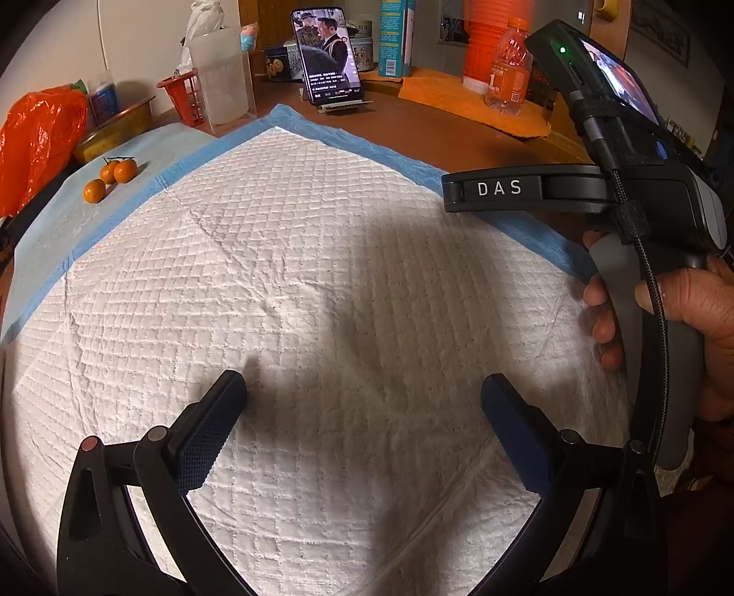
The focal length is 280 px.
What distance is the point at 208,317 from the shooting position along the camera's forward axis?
0.426ft

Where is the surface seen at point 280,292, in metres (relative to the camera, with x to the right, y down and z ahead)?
(-0.043, -0.004, 0.140)

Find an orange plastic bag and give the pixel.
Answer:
(37, 138)

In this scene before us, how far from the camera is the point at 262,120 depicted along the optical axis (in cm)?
27.3

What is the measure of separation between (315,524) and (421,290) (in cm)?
11.9

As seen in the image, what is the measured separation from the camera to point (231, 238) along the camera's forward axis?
0.16m

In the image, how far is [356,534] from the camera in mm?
77

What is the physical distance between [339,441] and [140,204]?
0.903 feet

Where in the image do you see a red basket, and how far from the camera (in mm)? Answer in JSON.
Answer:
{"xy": [184, 96], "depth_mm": 275}

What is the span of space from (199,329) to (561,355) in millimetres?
189

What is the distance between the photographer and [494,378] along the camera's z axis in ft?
0.33

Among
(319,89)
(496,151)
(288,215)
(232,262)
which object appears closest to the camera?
(232,262)

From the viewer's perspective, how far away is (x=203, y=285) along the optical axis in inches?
5.57

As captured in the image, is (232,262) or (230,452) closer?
(230,452)

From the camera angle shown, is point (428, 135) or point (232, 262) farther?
point (428, 135)

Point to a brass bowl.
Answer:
(113, 131)

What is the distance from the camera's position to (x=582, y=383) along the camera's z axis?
0.11 meters

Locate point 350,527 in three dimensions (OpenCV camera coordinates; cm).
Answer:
(-0.5, 8.4, 7.9)

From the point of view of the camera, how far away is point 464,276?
0.491 ft

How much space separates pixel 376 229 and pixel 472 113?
36.3 centimetres
